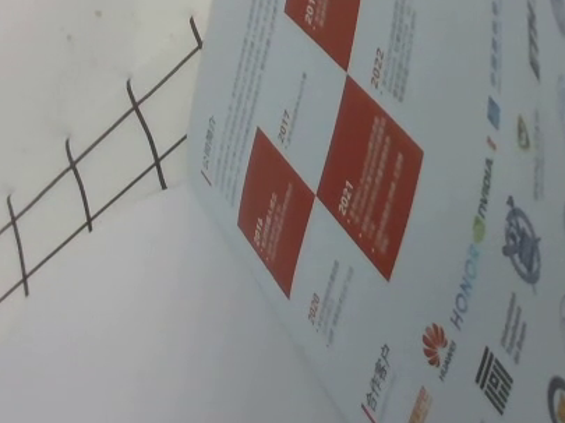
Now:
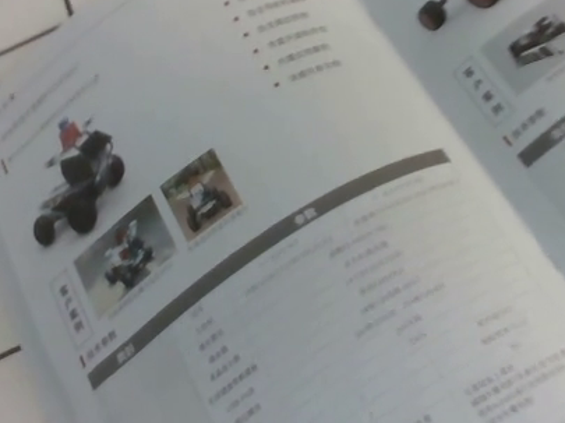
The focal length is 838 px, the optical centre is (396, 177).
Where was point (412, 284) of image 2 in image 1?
out of view
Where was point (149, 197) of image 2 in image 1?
out of view
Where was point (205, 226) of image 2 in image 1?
out of view
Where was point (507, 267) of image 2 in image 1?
out of view
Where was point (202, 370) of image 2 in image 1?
out of view
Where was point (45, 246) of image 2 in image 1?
out of view
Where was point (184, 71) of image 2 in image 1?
[61, 348]
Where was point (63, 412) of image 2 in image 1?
out of view
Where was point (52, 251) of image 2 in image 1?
out of view
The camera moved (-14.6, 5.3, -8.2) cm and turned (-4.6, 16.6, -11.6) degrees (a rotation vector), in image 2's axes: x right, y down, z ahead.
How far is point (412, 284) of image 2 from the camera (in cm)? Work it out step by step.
Match in image 1: out of view, so can't triangulate
Depth ~ 32.3 cm
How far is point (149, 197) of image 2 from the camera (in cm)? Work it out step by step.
Match in image 1: out of view, so can't triangulate
Depth ~ 36.4 cm
